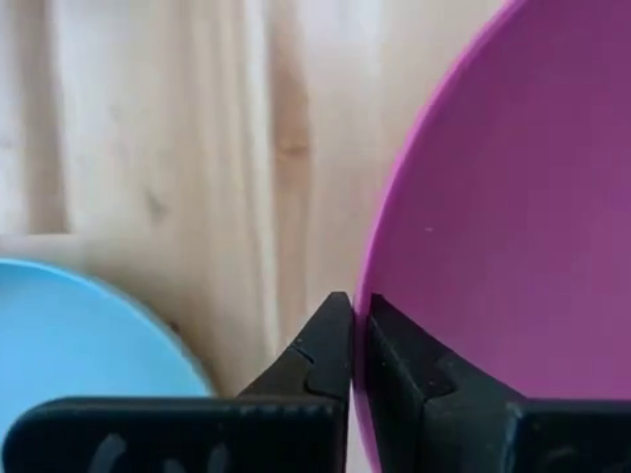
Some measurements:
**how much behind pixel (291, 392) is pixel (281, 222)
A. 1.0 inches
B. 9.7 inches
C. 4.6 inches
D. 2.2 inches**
C. 4.6 inches

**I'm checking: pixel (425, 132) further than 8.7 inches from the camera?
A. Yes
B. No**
B. No

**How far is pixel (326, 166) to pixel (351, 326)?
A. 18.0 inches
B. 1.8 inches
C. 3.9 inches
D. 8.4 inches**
C. 3.9 inches

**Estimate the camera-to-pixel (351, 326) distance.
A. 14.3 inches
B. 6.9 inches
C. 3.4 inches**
C. 3.4 inches

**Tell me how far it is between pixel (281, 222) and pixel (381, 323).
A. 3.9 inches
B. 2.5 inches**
A. 3.9 inches

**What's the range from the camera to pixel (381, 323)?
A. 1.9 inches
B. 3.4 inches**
B. 3.4 inches

